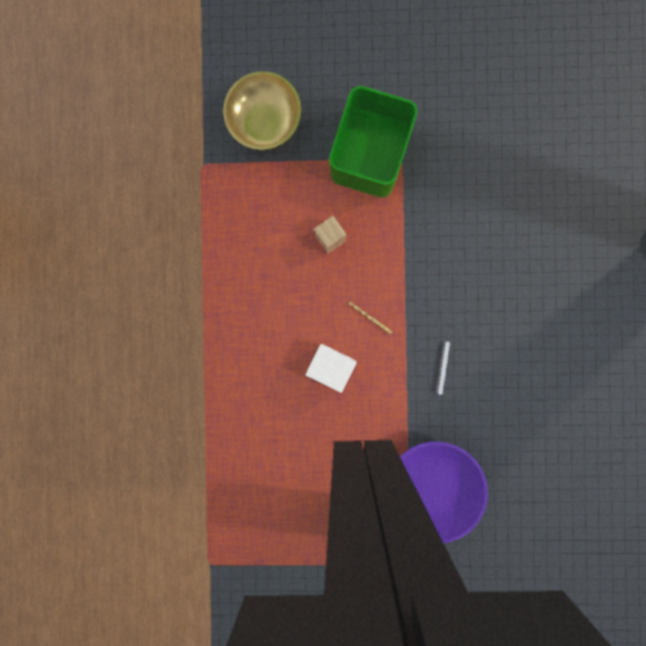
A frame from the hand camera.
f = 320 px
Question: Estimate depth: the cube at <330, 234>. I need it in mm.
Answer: I'd estimate 379 mm.

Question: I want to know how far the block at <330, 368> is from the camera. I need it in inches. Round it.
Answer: 14 in or so.

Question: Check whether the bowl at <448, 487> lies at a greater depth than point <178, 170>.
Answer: No

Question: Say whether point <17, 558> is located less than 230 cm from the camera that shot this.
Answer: Yes

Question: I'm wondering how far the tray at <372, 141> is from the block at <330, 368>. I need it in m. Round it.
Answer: Roughly 0.29 m in a straight line.

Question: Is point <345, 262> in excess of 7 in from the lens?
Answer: Yes

